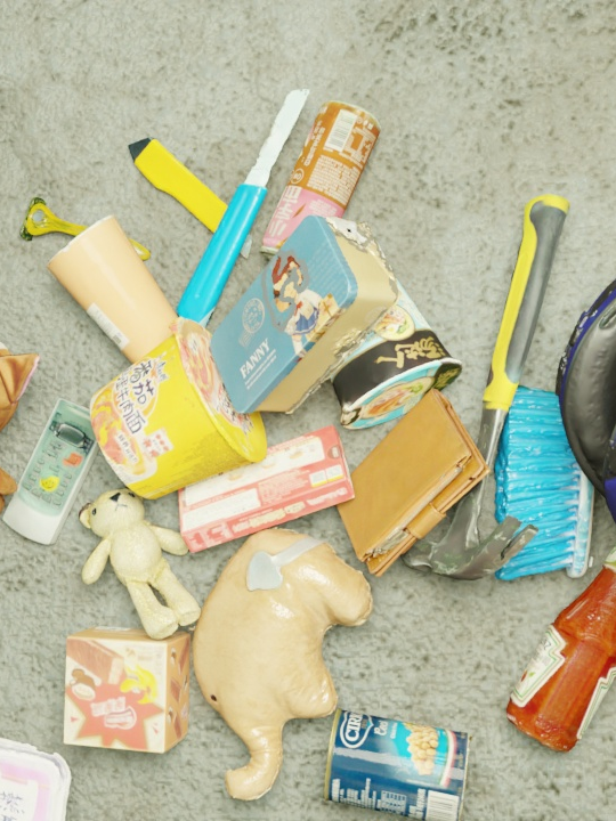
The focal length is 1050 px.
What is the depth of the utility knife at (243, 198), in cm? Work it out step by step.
Opposite edges: (305, 90), (189, 319)
True size parallel to the image plane ≈ 23.3 cm
Size in the image = √((305 − 189)² + (319 − 90)²) = 257 px
Distance from the camera = focal length × true size / size in the image = 1050 × 23.3 / 257 = 95.2 cm
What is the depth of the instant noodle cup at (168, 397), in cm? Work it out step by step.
Opposite edges: (176, 319), (263, 459)
True size parallel to the image plane ≈ 14.4 cm
Size in the image = √((263 − 176)² + (459 − 319)²) = 165 px
Distance from the camera = focal length × true size / size in the image = 1050 × 14.4 / 165 = 91.6 cm
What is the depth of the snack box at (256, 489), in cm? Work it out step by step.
Opposite edges: (180, 519), (345, 460)
True size parallel to the image plane ≈ 15.4 cm
Size in the image = √((345 − 180)² + (519 − 460)²) = 175 px
Distance from the camera = focal length × true size / size in the image = 1050 × 15.4 / 175 = 92.4 cm
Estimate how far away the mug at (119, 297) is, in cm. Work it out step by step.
Opposite edges: (76, 235), (161, 342)
True size parallel to the image plane ≈ 12.5 cm
Size in the image = √((161 − 76)² + (342 − 235)²) = 137 px
Distance from the camera = focal length × true size / size in the image = 1050 × 12.5 / 137 = 95.8 cm
